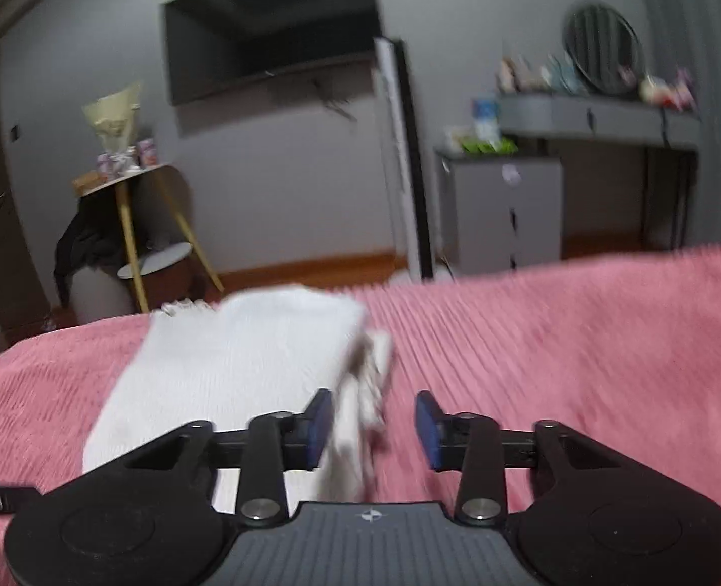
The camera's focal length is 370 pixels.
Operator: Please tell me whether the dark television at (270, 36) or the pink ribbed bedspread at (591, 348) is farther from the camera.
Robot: The dark television.
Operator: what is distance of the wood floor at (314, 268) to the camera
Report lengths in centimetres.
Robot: 182.8 cm.
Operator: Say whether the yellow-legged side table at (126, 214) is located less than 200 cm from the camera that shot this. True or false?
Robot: True.
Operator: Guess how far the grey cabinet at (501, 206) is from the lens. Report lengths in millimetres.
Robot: 1209 mm.
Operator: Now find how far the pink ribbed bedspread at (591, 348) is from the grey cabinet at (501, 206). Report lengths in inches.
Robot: 40.9 in.
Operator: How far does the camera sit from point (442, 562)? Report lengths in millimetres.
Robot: 43 mm.
